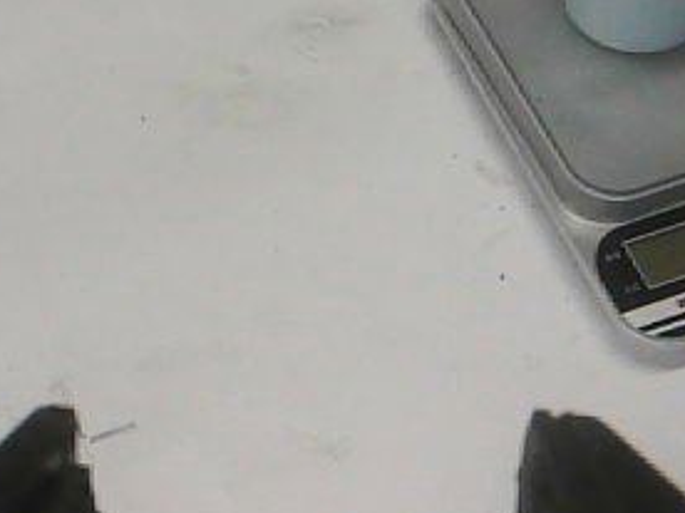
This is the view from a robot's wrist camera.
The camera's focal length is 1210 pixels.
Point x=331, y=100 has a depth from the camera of 51.1 cm.
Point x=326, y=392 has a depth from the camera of 43.8 cm.
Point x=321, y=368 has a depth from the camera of 44.3 cm.
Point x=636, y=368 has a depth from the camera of 44.4 cm.
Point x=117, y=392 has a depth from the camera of 43.7 cm.
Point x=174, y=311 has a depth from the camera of 45.5 cm.
